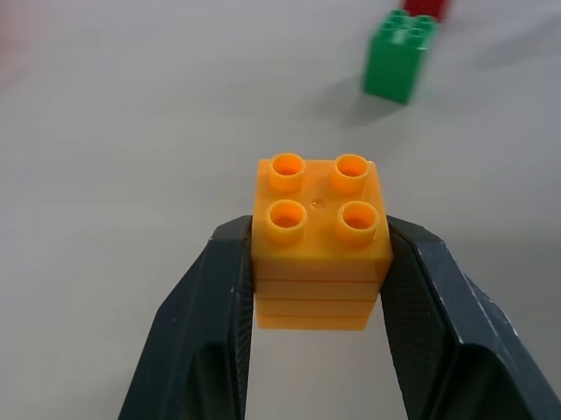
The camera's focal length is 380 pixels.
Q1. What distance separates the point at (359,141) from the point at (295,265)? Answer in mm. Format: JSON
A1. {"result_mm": 137}

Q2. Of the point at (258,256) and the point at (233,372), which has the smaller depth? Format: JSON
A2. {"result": "point at (233,372)"}

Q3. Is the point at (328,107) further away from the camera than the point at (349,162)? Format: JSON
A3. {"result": true}

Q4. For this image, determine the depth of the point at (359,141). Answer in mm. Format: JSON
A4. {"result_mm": 207}

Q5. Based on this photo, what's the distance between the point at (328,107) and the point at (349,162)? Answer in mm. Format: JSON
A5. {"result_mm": 141}

